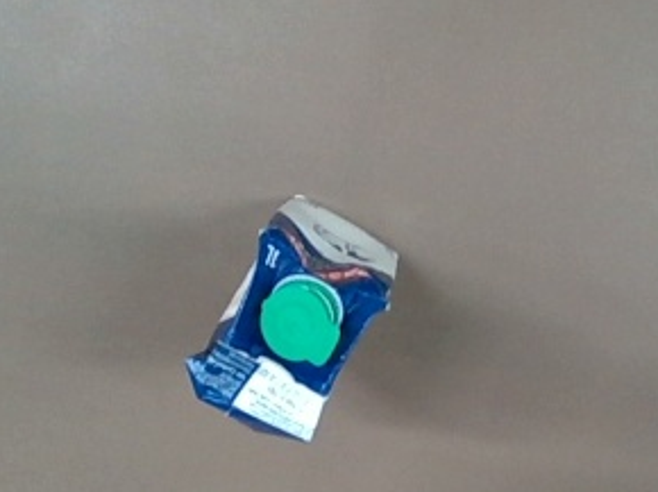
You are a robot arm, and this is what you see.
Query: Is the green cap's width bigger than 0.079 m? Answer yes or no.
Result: no
